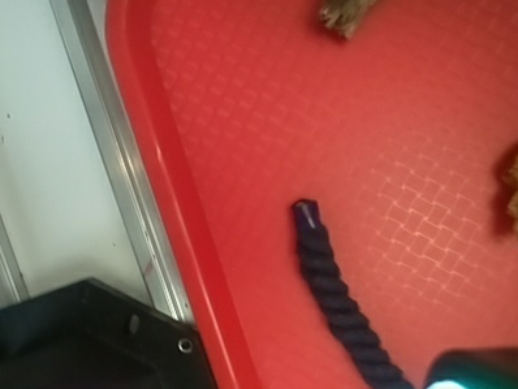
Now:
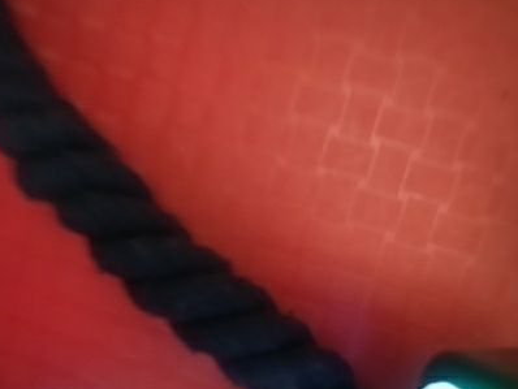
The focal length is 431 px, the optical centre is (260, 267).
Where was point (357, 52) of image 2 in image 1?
[471, 322]
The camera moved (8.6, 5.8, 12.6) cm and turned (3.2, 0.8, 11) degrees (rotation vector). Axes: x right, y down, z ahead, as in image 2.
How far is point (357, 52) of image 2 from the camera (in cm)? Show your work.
Same point in image 1: (471, 322)
Lens distortion: small
With the camera's turn undone = (471, 322) rotated by (-3.2, -0.8, -11) degrees = (474, 305)
Shift in y = 305 - 52 = 253 px
Pixels from centre = 305 - 267 = 38 px
Depth = (focal length · move down - pixels from centre · move ahead) / shift = (431 · 5.8 - 38 · 12.6) / 253 = (2499.8 - 478.8) / 253 = 2021 / 253 = 8.0 cm
